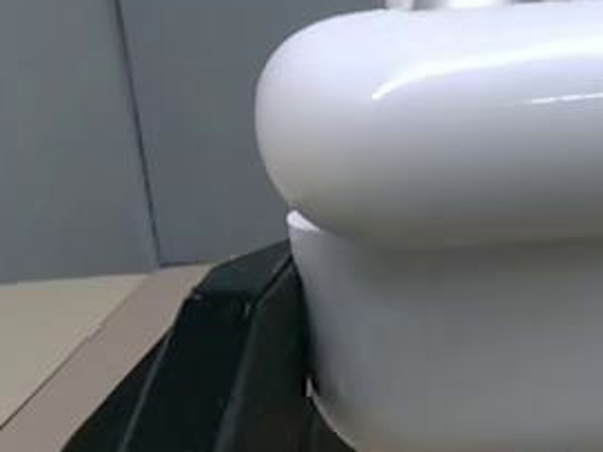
### In this picture, how far from the camera is the surface at x=417, y=98?
about 0.072 m

### Checking: how far is the surface at x=335, y=185 from my camera right now?
about 0.076 m

### Quick one: depth of the surface at x=424, y=295?
about 0.085 m

